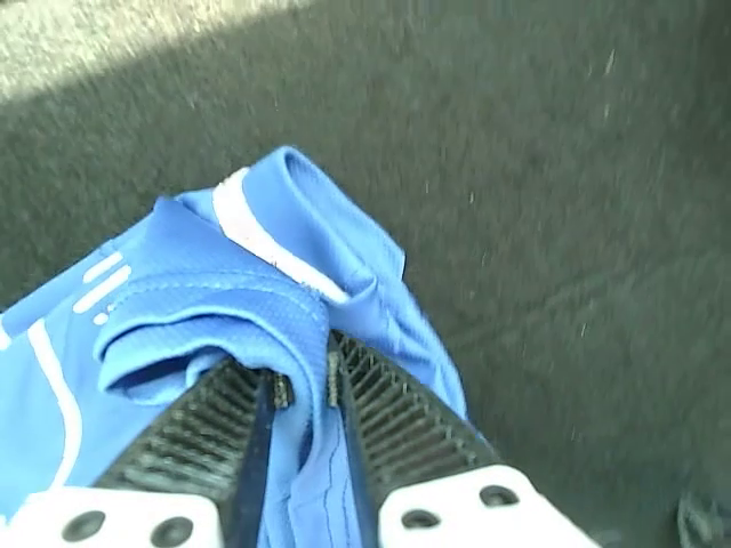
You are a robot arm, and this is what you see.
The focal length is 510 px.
Operator: Depth estimate for the point at (195, 67), please. Tell me briefly.
Robot: The camera is 20.6 centimetres from the point at (195, 67).
Operator: Quick one: depth of the point at (438, 82)? Tell me briefly.
Robot: Looks like 20.2 centimetres.
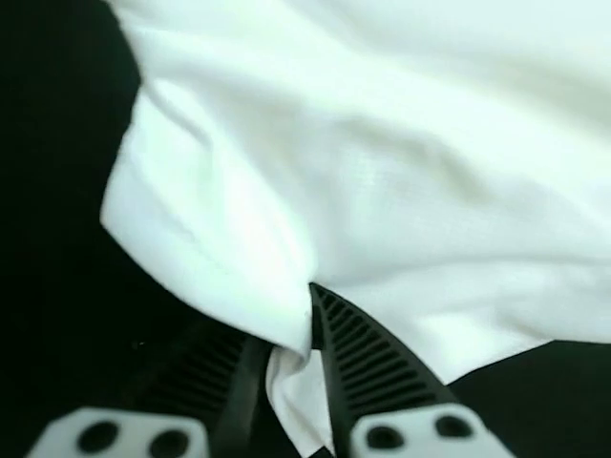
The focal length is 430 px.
Operator: Depth estimate for the table seen at (48, 191), please. Tell me briefly.
Robot: The camera is 11.0 centimetres from the table seen at (48, 191).
Operator: Quick one: depth of the point at (503, 326)? Tell me briefly.
Robot: Looks like 13.3 centimetres.
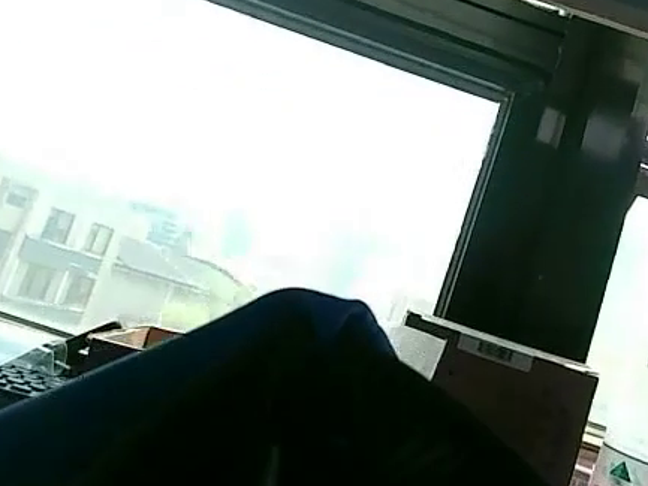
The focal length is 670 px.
Operator: Depth estimate for the point at (117, 263), please. Tell me briefly.
Robot: The camera is 91.7 centimetres from the point at (117, 263).
Operator: Quick one: depth of the point at (298, 63)? Tell me briefly.
Robot: Looks like 90.5 centimetres.
